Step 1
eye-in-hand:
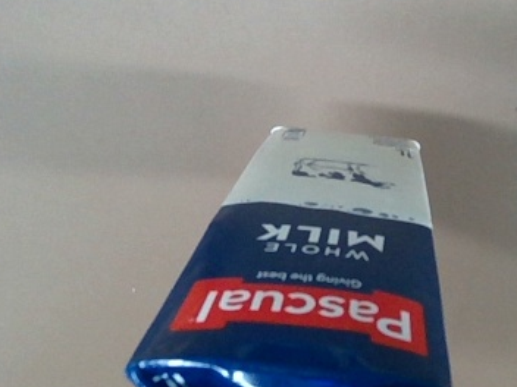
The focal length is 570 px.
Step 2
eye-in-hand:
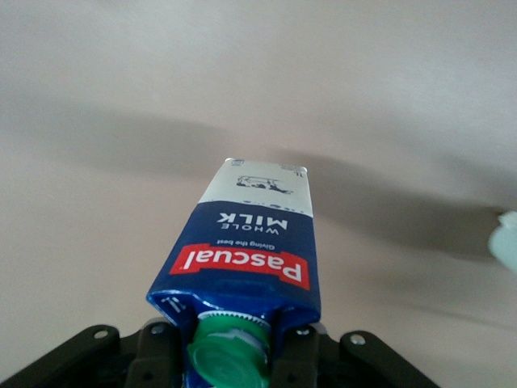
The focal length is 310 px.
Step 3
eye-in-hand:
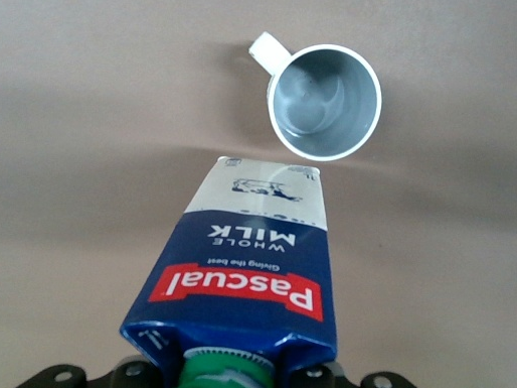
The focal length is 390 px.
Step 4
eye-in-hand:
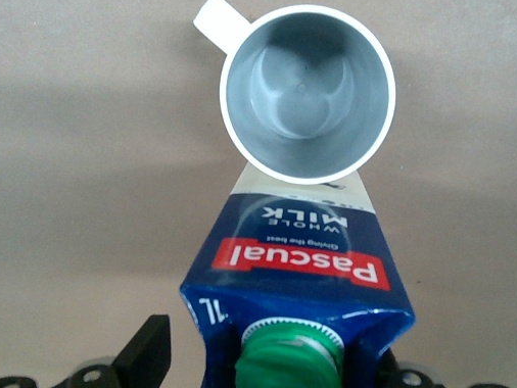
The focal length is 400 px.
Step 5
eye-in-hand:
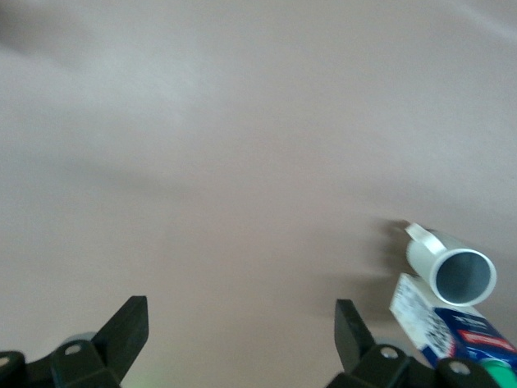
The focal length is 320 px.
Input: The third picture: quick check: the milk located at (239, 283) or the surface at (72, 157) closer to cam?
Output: the milk located at (239, 283)
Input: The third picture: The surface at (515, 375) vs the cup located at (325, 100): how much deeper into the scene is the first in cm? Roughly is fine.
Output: 11 cm
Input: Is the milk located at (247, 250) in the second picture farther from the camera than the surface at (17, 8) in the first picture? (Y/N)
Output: N
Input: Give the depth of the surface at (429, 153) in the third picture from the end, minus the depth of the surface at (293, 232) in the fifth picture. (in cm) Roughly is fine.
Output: -14 cm
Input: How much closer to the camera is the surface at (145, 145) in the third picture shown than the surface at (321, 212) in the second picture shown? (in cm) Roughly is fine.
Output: 10 cm
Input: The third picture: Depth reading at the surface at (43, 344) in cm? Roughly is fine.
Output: 45 cm
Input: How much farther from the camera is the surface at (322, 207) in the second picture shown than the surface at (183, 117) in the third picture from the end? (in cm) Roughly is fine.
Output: 10 cm
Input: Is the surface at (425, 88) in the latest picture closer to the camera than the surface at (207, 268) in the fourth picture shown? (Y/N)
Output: N
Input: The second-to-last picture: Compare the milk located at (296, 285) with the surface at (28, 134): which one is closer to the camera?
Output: the milk located at (296, 285)
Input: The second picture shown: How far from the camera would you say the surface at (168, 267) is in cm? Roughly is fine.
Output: 12 cm
